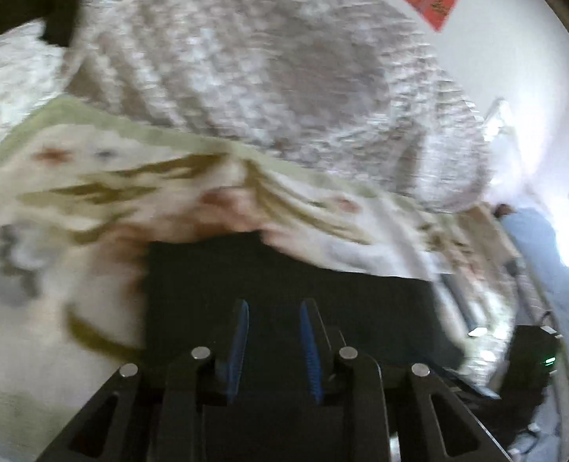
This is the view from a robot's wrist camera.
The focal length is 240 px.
Not the pixel distance, the real one: how far is the floral blanket at pixel x=79, y=192 from point x=282, y=187? Measure in millimeters.
305 millimeters.
Not the pixel distance, the real one: how far is the black pants at pixel x=276, y=272 from point x=177, y=305? Measure in millimeters.
106 millimeters.
Not the pixel distance, the real one: how far is point x=313, y=275 from point x=364, y=170? Measure in millimeters.
463 millimeters.
Not the pixel distance, the real one: how far is point x=413, y=236 from point x=471, y=305? Measure in millimeters.
227 millimeters.
What's the camera's distance to the floral blanket at pixel x=79, y=192? Measure in millimeters.
192 millimeters.
